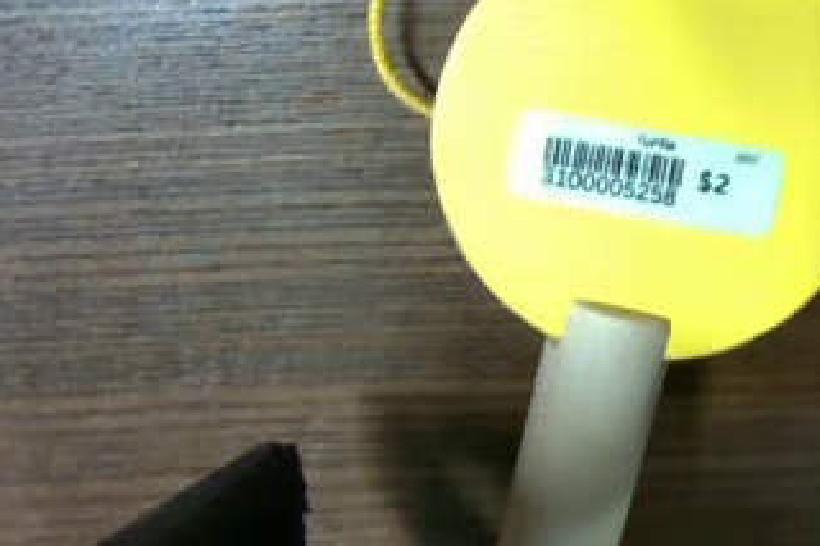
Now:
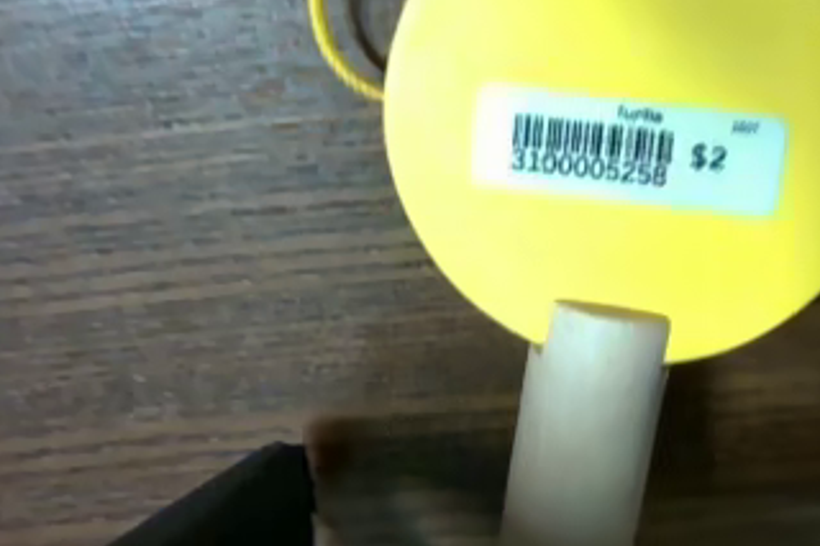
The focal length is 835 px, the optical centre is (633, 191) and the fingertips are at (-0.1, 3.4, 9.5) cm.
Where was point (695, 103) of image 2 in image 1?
[705, 135]
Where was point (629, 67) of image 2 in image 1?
[649, 101]
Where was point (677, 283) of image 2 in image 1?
[681, 290]
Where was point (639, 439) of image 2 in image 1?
[638, 425]
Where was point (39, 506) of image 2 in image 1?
[87, 462]
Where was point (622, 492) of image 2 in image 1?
[620, 471]
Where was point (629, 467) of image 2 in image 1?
[627, 450]
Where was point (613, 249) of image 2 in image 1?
[626, 258]
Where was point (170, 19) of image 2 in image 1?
[240, 31]
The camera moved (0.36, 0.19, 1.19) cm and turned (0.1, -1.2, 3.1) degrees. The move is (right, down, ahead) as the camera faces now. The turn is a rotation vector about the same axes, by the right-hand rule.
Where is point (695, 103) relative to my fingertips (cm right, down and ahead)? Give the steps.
Same point in image 1: (705, 135)
Lens distortion: small
Corrected for the turn = (705, 135) rotated by (-0.1, 1.2, -3.1) degrees = (720, 132)
Parallax in y = 132 - 103 = 29 px
Pixels from centre = 132 - 191 = -59 px
Depth = (focal length × move down - pixels from centre × move ahead) / parallax = (835 × 0.19 - (-59) × 1.19) / 29 = (158.65 - (-70.21)) / 29 = 228.86 / 29 = 7.9 cm
Right of the camera = (x - centre x) × depth / focal length = (695 - 633) × 7.9 / 835 = 0.6 cm
Down from the camera = (y - centre y) × depth / focal length = (103 - 191) × 7.9 / 835 = -0.8 cm
Offset = (right, down, depth) - fingertips = (0.6, -0.8, 7.9) - (-0.1, 3.4, 9.5) = (0.7, -4.2, -1.6) cm
Is that point where the fingertips would close? no
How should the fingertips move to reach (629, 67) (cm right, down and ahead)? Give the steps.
Same point in image 1: (649, 101)
Lens distortion: small
Corrected for the turn = (649, 101) rotated by (-0.1, 1.2, -3.1) degrees = (662, 101)
Parallax in y = 101 - 67 = 34 px
Pixels from centre = 101 - 191 = -90 px
Depth = (focal length × move down - pixels from centre × move ahead) / parallax = (835 × 0.19 - (-90) × 1.19) / 34 = (158.65 - (-107.1)) / 34 = 265.75 / 34 = 7.8 cm
Right of the camera = (x - centre x) × depth / focal length = (629 - 633) × 7.8 / 835 = 0.0 cm
Down from the camera = (y - centre y) × depth / focal length = (67 - 191) × 7.8 / 835 = -1.2 cm
Offset = (right, down, depth) - fingertips = (0.0, -1.2, 7.8) - (-0.1, 3.4, 9.5) = (0.1, -4.6, -1.7) cm
Is that point where the fingertips would close? no
